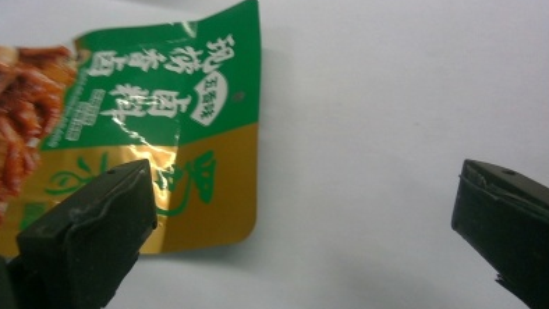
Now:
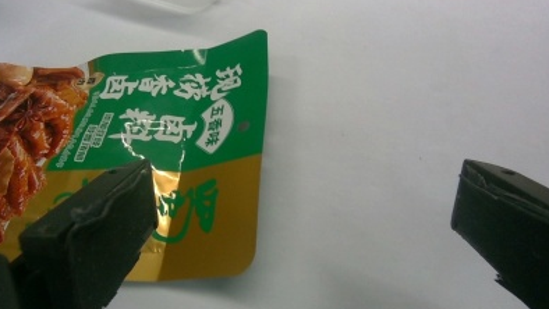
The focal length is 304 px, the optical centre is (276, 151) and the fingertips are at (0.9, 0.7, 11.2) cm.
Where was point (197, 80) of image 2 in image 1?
[189, 54]
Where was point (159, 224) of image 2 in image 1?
[158, 208]
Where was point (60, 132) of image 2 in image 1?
[51, 112]
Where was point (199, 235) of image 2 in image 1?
[200, 206]
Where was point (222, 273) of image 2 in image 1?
[223, 242]
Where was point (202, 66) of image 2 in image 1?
[193, 39]
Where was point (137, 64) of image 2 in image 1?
[124, 39]
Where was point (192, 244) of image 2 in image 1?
[193, 215]
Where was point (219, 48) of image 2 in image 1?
[209, 19]
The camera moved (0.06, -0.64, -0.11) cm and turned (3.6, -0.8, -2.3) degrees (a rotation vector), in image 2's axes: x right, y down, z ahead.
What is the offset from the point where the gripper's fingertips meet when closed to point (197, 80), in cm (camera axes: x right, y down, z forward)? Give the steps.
Match in image 1: (189, 54)
Lens distortion: small
Without the rotation = (189, 54) rotated by (-3.6, 0.8, 2.3) degrees = (199, 72)
Shift in y = 72 − 80 = -8 px, too small to triangulate
Depth by eye ≈ 21.3 cm
Right of the camera = (x − centre x) × depth / focal length = (197 − 276) × 21.3 / 304 = -5.5 cm
Down from the camera = (y − centre y) × depth / focal length = (80 − 151) × 21.3 / 304 = -5.0 cm
Offset = (right, down, depth) − fingertips = (-5.5, -5.0, 21.3) − (0.9, 0.7, 11.2) = (-6.4, -5.7, 10.1) cm
Would closing now pinch that exact spot? no
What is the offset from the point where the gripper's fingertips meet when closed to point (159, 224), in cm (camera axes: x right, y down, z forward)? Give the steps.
Match in image 1: (158, 208)
Lens distortion: small
Without the rotation = (158, 208) rotated by (-3.6, 0.8, 2.3) degrees = (159, 223)
Shift in y = 223 − 224 = -1 px, too small to triangulate
Depth by eye ≈ 15.9 cm
Right of the camera = (x − centre x) × depth / focal length = (159 − 276) × 15.9 / 304 = -6.1 cm
Down from the camera = (y − centre y) × depth / focal length = (224 − 151) × 15.9 / 304 = 3.8 cm
Offset = (right, down, depth) − fingertips = (-6.1, 3.8, 15.9) − (0.9, 0.7, 11.2) = (-7.0, 3.1, 4.7) cm
Would closing now pinch that exact spot? no
